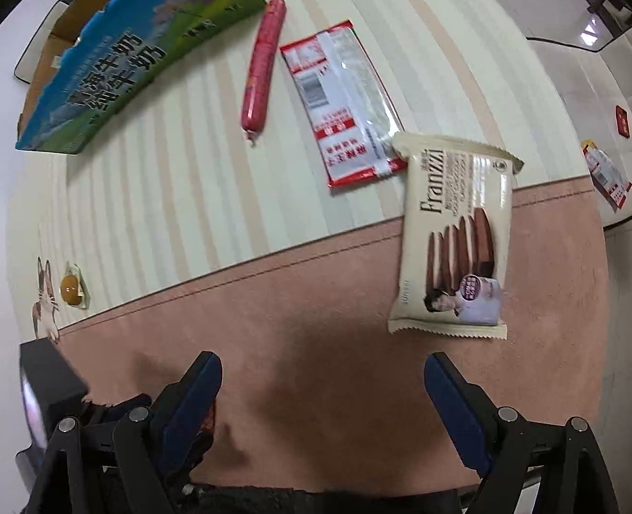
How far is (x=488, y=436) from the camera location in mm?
57

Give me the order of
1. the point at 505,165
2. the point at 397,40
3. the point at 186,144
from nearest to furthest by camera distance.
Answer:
the point at 505,165 < the point at 397,40 < the point at 186,144

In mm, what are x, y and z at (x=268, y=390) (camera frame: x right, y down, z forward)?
(-41, 113, 222)

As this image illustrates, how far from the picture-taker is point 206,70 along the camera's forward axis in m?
0.219

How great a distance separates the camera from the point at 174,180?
233mm

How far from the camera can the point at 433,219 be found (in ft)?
0.513

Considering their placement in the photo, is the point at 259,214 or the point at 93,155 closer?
the point at 259,214

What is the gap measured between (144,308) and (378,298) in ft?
0.771

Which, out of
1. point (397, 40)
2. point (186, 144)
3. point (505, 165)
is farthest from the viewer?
point (186, 144)

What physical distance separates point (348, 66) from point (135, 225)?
24.9 cm

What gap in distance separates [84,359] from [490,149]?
55.9 centimetres

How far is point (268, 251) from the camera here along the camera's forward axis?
0.213 meters

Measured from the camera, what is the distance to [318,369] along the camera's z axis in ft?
0.684

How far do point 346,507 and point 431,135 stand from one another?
33.8cm

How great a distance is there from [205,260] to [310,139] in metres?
0.130

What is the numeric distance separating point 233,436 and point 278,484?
0.241 ft

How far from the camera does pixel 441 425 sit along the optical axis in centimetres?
18.4

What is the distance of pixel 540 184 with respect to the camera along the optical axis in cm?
15.7

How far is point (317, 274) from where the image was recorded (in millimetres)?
205

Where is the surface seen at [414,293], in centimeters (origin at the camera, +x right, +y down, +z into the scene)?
(6.0, 2.1, 16.5)

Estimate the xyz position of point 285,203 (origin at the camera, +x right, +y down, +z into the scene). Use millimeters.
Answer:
(-23, -39, 207)

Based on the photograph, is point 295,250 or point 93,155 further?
point 93,155

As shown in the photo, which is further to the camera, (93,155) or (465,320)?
(93,155)
